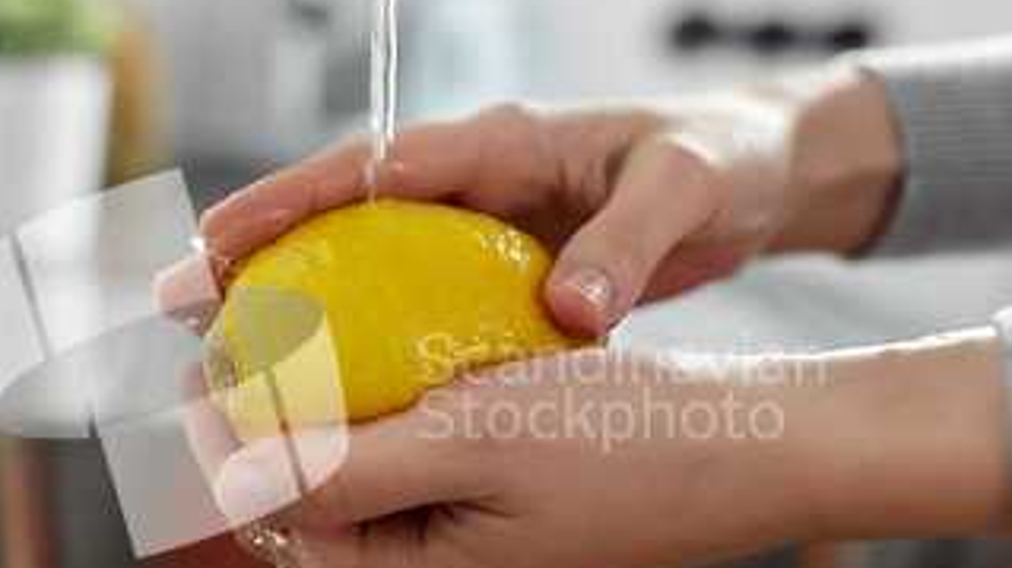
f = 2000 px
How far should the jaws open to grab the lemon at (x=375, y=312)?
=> It measures about 5.6 centimetres.
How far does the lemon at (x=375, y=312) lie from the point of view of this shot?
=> It's roughly 53.5 centimetres from the lens.
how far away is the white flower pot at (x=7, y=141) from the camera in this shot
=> I'd estimate 95.3 centimetres.
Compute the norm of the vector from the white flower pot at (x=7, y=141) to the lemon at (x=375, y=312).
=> It comes to 46.0 centimetres.
